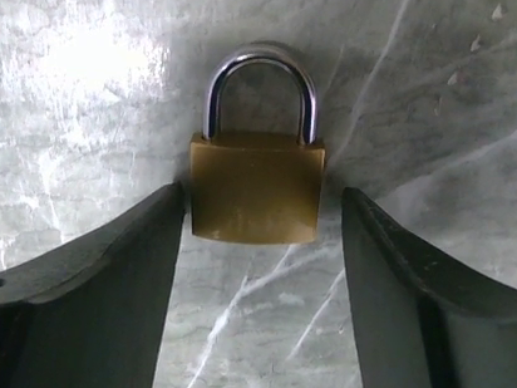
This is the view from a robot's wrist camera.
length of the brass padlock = 57 millimetres.
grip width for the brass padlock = 35 millimetres.
